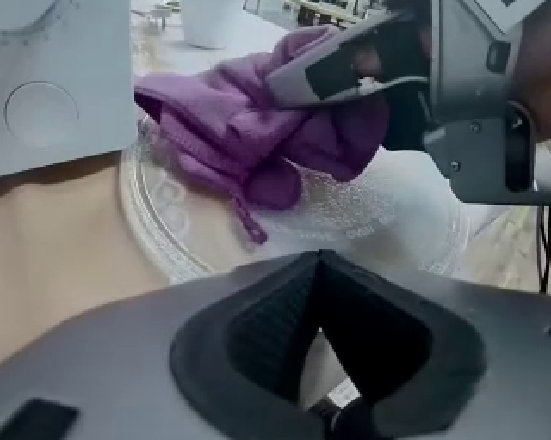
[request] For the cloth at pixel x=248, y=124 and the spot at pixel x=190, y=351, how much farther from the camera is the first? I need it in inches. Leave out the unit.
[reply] 3.0
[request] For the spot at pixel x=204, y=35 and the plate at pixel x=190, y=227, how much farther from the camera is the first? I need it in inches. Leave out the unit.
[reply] 6.6
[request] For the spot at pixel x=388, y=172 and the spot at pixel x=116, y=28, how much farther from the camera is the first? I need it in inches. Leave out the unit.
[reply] 4.1
